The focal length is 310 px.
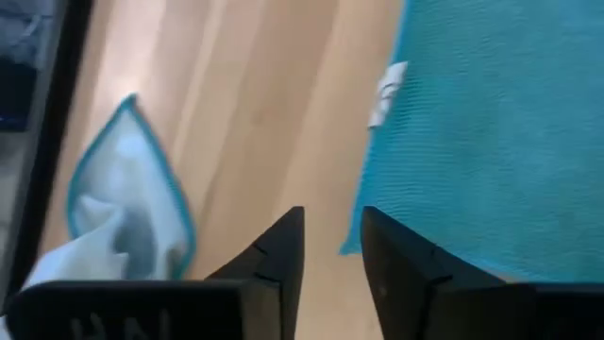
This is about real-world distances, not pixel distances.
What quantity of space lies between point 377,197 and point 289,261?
0.081 meters

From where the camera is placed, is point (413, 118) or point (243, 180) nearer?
point (413, 118)

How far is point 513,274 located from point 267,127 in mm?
133

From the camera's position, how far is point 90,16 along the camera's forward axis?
0.268 meters

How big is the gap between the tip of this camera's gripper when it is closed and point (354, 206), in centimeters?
4.1

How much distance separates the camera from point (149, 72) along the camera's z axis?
225mm

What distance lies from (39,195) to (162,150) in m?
0.164

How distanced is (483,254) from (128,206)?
21.8 centimetres

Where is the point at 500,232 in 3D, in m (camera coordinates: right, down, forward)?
(0.077, 0.024, 0.119)

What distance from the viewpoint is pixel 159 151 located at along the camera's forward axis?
21.4 centimetres

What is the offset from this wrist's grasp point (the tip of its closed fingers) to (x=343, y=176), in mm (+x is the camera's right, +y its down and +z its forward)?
(9, -17, 42)

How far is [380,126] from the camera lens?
0.144 metres

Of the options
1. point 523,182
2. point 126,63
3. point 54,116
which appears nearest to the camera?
point 523,182

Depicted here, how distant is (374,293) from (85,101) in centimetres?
29.1

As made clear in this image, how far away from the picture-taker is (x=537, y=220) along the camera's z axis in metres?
0.114

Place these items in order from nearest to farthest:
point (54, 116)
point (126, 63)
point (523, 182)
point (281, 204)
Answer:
point (523, 182)
point (281, 204)
point (126, 63)
point (54, 116)

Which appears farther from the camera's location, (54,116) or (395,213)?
(54,116)

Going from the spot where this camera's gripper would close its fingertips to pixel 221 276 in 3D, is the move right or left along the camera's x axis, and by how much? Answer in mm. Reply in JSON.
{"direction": "left", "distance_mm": 27}

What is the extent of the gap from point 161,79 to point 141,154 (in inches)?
2.19

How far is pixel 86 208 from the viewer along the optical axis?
236 millimetres

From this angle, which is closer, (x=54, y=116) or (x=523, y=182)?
(x=523, y=182)

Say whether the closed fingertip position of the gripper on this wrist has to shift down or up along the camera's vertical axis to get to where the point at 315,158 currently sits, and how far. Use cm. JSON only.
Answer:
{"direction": "up", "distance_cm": 2.7}

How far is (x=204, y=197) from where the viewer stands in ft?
0.634

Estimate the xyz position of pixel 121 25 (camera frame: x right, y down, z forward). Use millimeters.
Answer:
(-149, -119, 246)

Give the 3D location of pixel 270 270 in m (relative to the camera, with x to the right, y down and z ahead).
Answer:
(-0.007, 0.021, 0.064)

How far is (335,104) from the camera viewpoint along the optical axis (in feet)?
0.510

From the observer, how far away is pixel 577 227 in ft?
0.356
